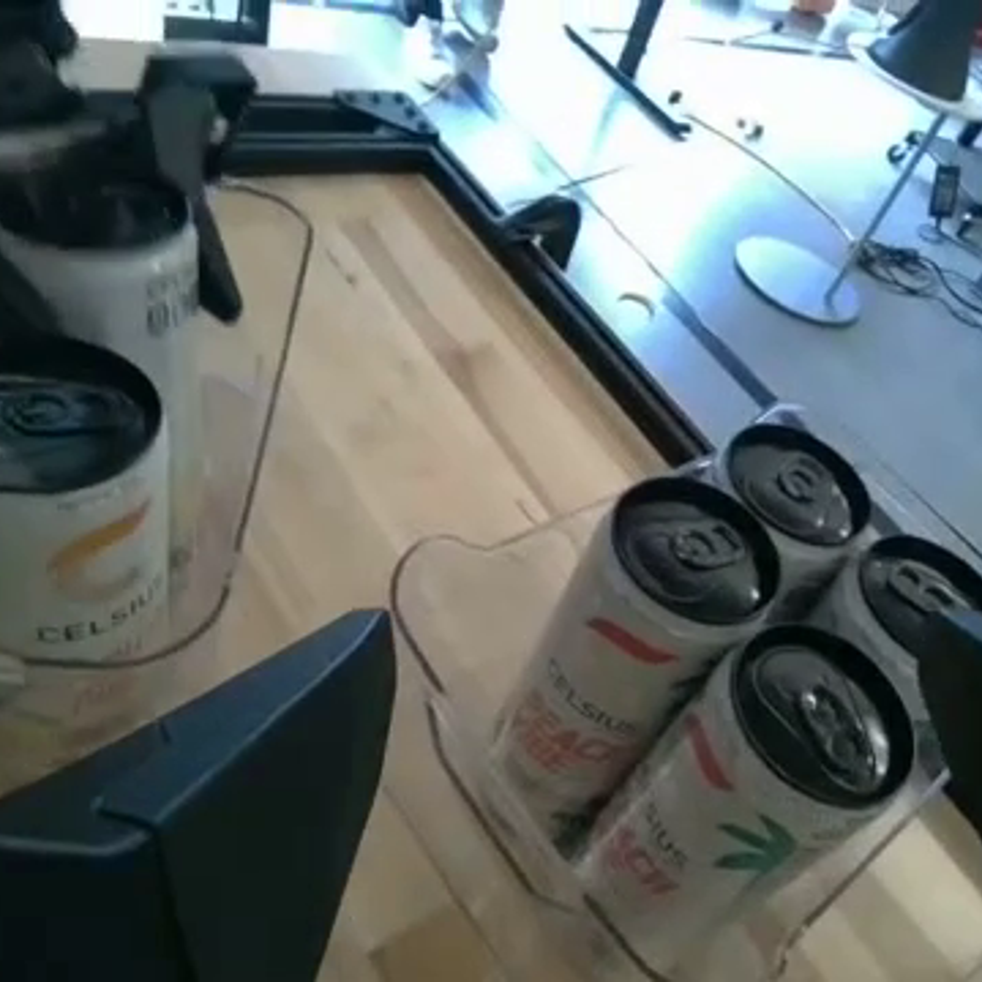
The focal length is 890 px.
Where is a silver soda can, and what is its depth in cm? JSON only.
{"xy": [39, 465], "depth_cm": 20.8}
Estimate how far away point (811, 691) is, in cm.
24.0
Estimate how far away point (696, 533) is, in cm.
26.6
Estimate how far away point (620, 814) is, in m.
0.281
